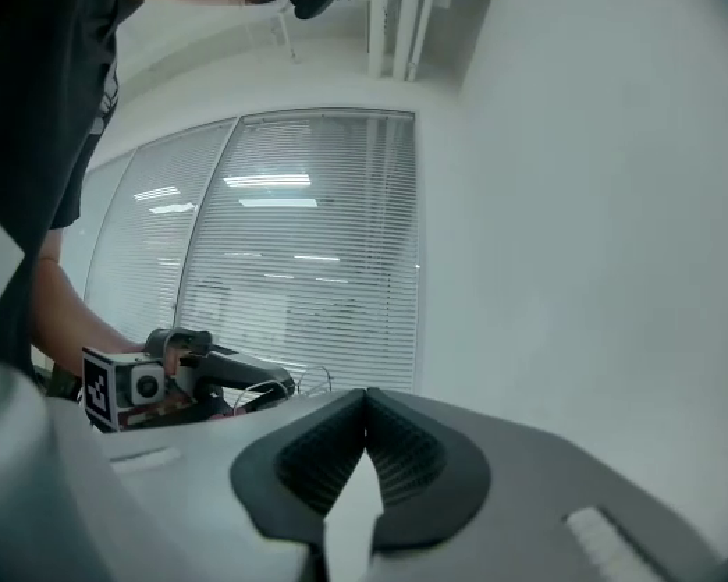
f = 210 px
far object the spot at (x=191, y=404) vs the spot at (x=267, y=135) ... the spot at (x=267, y=135)
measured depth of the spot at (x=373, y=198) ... 0.885 meters
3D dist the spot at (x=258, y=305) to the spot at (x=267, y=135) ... 0.966 meters
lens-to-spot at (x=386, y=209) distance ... 0.873 meters
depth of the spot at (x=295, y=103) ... 0.992 meters
